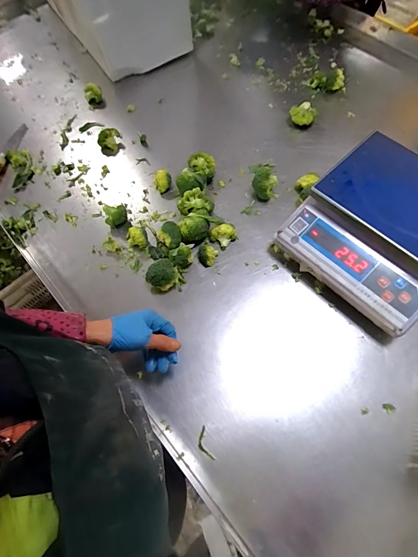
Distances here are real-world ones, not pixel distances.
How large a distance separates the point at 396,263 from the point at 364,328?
125mm

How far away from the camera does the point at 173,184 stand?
27.02 inches

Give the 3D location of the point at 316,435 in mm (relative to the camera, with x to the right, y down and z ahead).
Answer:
(169, 248, 499)

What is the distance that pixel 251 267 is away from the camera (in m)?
0.627

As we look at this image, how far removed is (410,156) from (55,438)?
2.278 feet

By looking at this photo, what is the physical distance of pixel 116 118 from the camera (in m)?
0.784

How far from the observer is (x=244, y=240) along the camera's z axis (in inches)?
25.58

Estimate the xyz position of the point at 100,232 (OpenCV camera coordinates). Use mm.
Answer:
(-227, -96, 660)

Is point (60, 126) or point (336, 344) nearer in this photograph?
point (336, 344)

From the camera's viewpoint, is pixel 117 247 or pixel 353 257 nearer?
pixel 353 257

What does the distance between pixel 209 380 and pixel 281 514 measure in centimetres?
21.7

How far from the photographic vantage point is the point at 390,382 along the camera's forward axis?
52.7 cm

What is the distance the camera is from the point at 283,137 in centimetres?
76.3

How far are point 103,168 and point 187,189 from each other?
21.0 cm

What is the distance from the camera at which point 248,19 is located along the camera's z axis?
907mm

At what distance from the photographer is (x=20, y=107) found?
80.6cm

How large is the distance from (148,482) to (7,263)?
1481 mm

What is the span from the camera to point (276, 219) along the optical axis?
2.174 feet

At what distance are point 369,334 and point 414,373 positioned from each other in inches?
3.57

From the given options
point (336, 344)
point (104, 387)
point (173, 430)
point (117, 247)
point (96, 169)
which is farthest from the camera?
point (96, 169)

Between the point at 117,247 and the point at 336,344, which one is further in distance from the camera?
the point at 117,247

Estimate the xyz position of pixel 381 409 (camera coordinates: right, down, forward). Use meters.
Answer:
(0.277, 0.211, 0.508)

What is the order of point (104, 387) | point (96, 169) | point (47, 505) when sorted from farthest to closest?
1. point (96, 169)
2. point (104, 387)
3. point (47, 505)
